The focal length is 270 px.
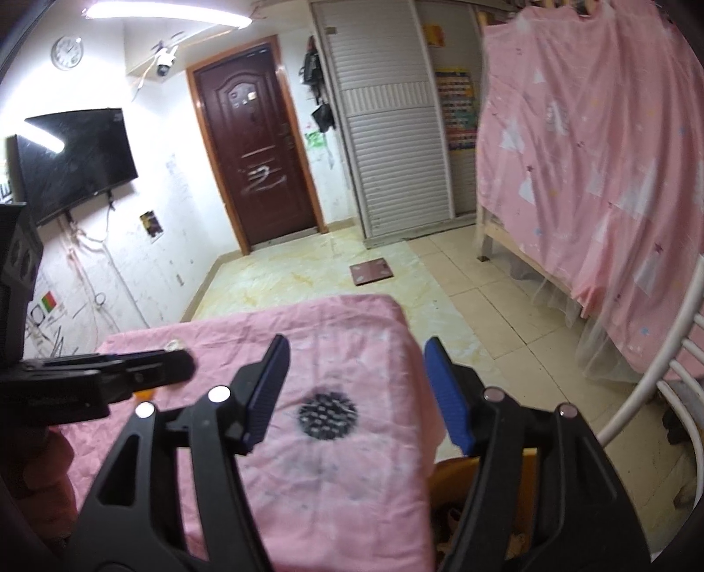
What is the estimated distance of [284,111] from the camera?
214.8 centimetres

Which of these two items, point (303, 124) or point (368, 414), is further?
point (303, 124)

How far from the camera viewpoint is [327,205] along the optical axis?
256.6cm

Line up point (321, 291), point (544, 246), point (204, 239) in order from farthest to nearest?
point (204, 239) → point (321, 291) → point (544, 246)

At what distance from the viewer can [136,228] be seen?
1.344m

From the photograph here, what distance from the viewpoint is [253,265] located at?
2.379 m

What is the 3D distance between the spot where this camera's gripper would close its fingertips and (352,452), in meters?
0.107

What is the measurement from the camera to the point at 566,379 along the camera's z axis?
0.823 m

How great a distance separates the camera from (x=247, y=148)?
7.316 ft

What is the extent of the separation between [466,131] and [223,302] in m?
2.367

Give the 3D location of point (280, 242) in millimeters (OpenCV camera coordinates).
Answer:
(-783, -363, 2692)

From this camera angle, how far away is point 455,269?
1675 millimetres

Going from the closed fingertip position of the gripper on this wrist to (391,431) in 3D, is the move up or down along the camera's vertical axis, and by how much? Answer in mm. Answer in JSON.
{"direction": "down", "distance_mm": 83}

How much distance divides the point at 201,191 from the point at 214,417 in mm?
2776

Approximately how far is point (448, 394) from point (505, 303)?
1450 millimetres

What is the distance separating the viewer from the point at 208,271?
7.635ft

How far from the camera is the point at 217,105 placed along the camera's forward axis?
1.947 metres

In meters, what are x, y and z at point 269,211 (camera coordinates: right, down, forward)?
(-0.862, -0.659, 2.554)

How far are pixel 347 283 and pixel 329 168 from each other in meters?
1.206

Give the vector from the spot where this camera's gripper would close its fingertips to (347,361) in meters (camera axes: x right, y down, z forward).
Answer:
(-0.010, 0.045, 0.125)

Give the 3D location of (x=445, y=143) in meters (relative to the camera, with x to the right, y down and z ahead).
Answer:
(0.680, -1.027, 1.815)

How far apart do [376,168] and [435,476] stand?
191.9cm

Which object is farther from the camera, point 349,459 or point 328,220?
point 328,220

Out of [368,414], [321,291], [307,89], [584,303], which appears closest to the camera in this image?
[368,414]

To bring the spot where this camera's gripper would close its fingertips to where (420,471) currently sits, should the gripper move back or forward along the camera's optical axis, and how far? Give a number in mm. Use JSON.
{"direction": "forward", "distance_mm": 26}

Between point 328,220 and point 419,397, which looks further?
point 328,220

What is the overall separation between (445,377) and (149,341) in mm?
456
